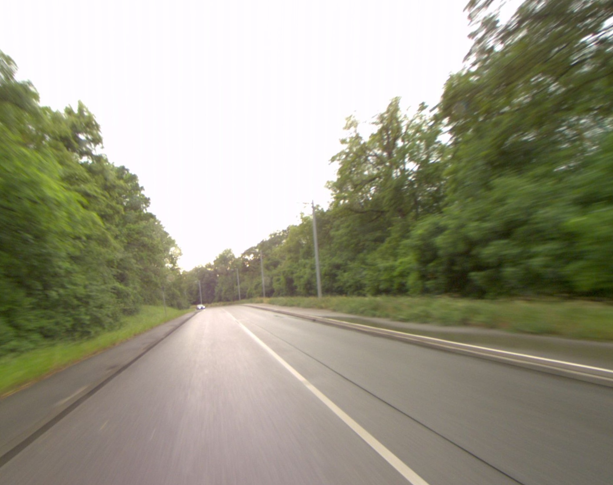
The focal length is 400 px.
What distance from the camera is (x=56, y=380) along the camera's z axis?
7.07 meters

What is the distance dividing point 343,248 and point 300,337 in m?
32.8

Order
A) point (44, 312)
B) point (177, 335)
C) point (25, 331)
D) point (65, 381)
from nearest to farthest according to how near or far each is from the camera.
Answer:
point (65, 381) → point (25, 331) → point (44, 312) → point (177, 335)

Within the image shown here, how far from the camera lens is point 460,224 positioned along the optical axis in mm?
19311

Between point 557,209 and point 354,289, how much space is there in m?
23.9

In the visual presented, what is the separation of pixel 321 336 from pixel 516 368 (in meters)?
7.78

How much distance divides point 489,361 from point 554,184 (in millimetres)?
10529

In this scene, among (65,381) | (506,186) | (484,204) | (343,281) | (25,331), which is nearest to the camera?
(65,381)

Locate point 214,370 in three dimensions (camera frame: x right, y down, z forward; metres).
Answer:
(-2.16, 2.97, 8.79)

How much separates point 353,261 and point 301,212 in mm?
30381

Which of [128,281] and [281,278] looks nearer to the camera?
[128,281]

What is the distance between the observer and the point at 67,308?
13.8 metres

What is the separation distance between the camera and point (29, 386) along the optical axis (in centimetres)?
628

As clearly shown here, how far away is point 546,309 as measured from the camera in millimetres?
12085

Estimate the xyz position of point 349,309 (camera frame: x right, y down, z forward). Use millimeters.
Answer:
(2222, 3904, 23685)

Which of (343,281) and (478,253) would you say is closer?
(478,253)

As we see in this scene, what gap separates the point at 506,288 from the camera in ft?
58.9

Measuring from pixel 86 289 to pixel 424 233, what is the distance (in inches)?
630

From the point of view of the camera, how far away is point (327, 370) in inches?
344

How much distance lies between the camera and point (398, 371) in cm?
850

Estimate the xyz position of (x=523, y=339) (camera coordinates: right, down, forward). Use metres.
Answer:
(5.45, 2.64, 11.82)

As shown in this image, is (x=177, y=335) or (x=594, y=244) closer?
(x=594, y=244)

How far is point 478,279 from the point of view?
60.6ft
